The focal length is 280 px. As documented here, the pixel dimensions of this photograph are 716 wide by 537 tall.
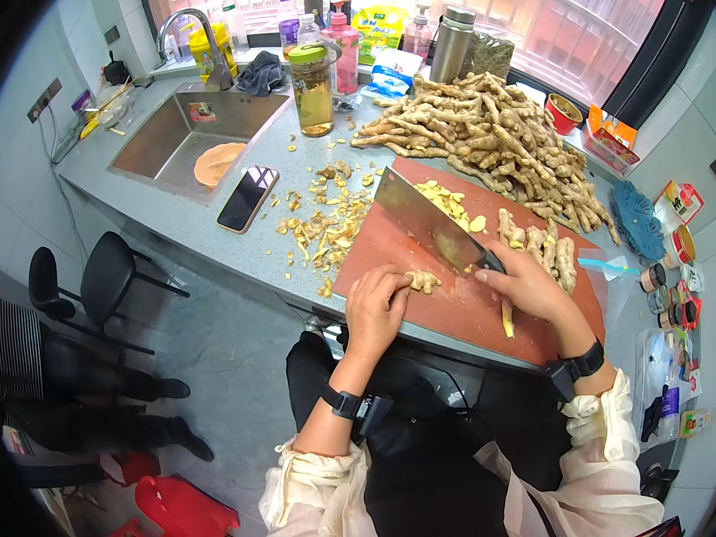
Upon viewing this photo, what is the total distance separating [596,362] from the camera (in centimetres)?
23.4

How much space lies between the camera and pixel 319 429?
0.322 metres

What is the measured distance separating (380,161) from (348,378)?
0.414 meters

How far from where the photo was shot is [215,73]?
548mm

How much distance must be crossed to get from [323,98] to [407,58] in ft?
1.082

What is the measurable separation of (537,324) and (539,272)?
0.549ft

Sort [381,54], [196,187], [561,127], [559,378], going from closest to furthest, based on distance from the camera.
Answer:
[559,378] < [561,127] < [381,54] < [196,187]

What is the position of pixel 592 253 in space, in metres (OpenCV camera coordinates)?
(0.502, -0.029, 0.432)

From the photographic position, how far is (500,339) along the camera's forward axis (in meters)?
0.382

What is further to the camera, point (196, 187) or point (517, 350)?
point (196, 187)

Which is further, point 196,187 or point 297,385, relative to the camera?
point 196,187

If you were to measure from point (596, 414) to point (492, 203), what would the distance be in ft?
1.372

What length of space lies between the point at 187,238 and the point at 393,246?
0.405m

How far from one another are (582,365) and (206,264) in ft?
4.787

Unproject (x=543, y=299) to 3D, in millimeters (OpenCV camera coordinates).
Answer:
(212, 37, 263)

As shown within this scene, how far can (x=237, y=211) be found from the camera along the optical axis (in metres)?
0.476

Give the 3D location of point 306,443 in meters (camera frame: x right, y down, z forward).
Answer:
(-0.075, 0.239, 0.316)

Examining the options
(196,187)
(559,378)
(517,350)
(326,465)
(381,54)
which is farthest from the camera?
(196,187)

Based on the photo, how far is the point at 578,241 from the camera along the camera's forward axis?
43.8 cm

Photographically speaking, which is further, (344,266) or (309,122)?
(309,122)

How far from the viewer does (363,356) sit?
36.7cm

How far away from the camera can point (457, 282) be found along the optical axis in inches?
16.58

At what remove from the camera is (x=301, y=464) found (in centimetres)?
28.4
